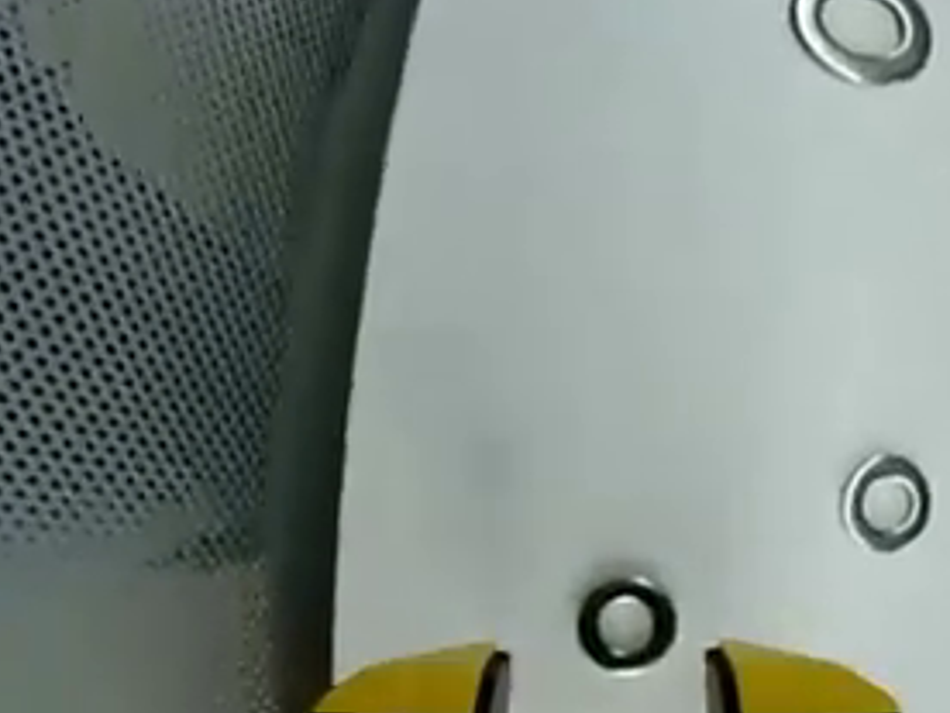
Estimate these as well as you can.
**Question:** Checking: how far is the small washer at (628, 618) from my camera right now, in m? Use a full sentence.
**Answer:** Measured from the camera, the small washer at (628, 618) is 0.136 metres away.

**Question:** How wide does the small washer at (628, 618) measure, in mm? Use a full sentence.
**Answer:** Side to side, the width of the small washer at (628, 618) is about 19 millimetres.

